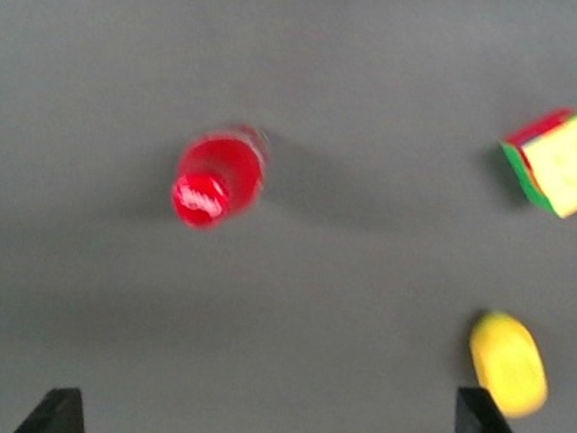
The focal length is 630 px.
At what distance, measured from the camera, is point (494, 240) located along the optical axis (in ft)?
1.686

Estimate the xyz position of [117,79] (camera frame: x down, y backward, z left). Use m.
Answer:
(-0.106, -0.485, 0.132)

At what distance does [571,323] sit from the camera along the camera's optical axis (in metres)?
0.530

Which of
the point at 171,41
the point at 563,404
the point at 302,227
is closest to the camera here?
the point at 171,41

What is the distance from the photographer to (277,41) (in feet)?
1.574

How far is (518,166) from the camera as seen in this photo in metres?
0.484

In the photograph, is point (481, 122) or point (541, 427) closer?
point (481, 122)

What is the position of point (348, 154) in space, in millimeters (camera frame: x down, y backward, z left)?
(-49, -499, -47)

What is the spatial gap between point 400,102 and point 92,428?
374 mm

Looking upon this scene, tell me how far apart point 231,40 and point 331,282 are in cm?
20.9

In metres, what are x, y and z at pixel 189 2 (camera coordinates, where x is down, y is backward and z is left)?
(-0.163, -0.473, 0.075)

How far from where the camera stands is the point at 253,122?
1.617 feet

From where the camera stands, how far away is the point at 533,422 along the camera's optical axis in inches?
21.59

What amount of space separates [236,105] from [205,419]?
0.265 meters

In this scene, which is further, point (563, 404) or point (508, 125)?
point (563, 404)

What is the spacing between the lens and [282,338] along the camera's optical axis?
0.531 meters

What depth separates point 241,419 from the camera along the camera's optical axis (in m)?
0.546

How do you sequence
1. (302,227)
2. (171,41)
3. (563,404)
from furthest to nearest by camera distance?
(563,404), (302,227), (171,41)

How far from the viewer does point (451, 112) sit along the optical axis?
492mm

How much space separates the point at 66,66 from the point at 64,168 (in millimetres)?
79

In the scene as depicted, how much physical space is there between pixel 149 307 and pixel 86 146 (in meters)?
0.140

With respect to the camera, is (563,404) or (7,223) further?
(563,404)

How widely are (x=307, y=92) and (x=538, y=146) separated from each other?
0.576ft
